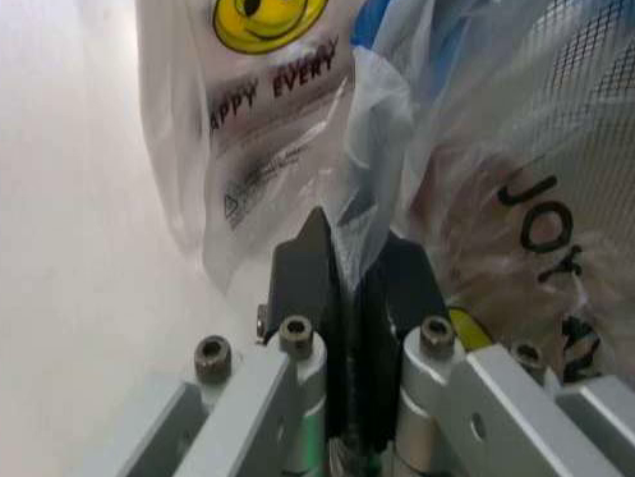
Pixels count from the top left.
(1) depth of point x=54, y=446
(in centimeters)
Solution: about 45.5 centimeters
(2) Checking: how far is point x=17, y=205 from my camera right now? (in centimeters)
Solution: about 35.5 centimeters
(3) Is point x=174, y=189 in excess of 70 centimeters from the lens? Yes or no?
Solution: no
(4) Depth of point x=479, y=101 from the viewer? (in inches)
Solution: about 6.5 inches
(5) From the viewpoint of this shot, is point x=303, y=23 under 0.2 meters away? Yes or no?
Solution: no
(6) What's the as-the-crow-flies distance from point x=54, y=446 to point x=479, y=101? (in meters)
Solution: about 0.511 meters
